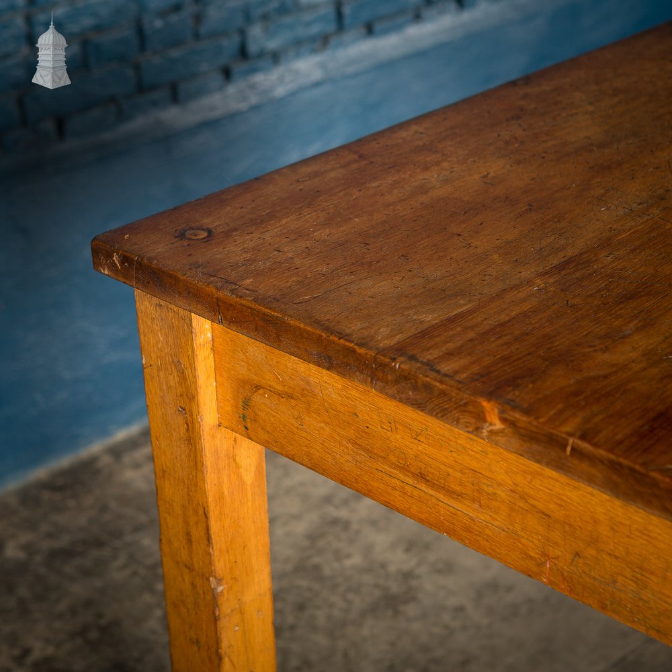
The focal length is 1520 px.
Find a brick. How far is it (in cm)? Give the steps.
Position in the image: (80, 93)
Opposite edges: (26, 109), (134, 75)
Size in pixels = √((134 - 26)² + (109 - 75)²) = 113 px
Physical size ≈ 20.0 cm
Distance from the camera = focal length × physical size / size in pixels = 1520 × 20.0 / 113 = 269.0 cm
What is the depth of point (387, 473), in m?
1.644
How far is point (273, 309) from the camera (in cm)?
160.6
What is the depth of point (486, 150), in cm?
193.7
